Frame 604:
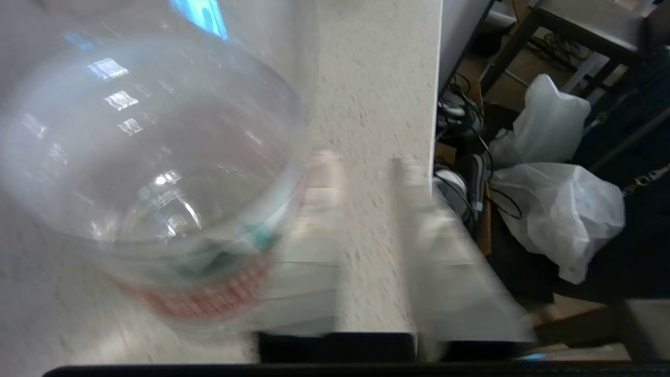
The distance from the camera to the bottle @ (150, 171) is 187 millimeters.
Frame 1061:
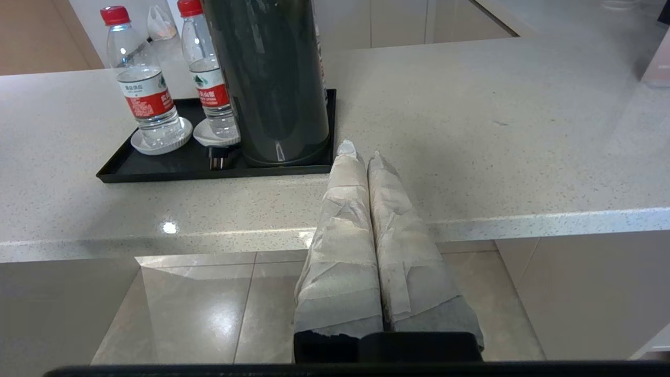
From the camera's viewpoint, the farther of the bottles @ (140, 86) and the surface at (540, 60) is the surface at (540, 60).
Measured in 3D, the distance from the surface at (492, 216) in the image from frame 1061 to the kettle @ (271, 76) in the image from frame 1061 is 305 millimeters.
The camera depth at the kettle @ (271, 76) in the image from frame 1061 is 404 millimeters.
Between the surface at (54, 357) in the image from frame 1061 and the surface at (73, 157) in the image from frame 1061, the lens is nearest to the surface at (73, 157) in the image from frame 1061.
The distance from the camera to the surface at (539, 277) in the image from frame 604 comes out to 868 millimeters.
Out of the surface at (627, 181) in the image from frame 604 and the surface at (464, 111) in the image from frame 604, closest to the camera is the surface at (627, 181) in the image from frame 604.
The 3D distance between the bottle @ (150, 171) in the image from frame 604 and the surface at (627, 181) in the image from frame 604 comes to 977 millimeters.
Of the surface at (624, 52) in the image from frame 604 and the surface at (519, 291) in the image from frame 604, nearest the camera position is the surface at (519, 291) in the image from frame 604.
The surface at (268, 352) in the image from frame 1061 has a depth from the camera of 1172 millimeters.
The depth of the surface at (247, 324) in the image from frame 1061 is 1249 millimeters.
